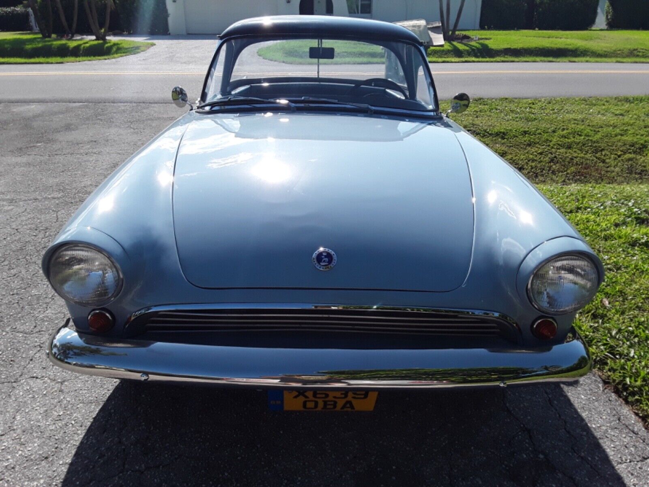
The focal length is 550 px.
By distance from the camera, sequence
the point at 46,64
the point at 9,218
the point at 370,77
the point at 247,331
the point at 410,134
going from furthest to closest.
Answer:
the point at 46,64
the point at 9,218
the point at 370,77
the point at 410,134
the point at 247,331

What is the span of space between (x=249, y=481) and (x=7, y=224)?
3.17m

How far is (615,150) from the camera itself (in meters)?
6.12

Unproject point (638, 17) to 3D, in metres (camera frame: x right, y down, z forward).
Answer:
(14.33, -10.30, 25.06)

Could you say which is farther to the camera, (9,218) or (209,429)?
(9,218)

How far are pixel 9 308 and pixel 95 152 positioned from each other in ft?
11.4

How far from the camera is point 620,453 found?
85.2 inches

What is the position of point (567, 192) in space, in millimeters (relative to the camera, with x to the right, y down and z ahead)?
(2114, -443, 4785)

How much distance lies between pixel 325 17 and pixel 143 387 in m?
2.47

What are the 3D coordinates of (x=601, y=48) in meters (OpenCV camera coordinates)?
(8.41, -5.93, 16.69)

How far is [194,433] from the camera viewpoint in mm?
2223

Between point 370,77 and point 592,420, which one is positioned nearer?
point 592,420

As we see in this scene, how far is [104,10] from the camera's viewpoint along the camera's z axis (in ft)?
75.6

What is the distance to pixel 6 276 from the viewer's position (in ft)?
11.1

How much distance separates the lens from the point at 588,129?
6707mm

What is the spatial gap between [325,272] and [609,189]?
406 centimetres

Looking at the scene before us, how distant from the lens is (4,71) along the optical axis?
12.6m

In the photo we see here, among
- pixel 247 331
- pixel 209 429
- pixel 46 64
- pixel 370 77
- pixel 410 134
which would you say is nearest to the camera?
pixel 247 331

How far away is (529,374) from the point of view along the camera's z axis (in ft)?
5.97

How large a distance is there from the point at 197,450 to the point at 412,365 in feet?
3.13

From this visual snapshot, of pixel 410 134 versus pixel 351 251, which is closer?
pixel 351 251

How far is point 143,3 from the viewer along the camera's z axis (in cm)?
2291

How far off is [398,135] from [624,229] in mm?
2250
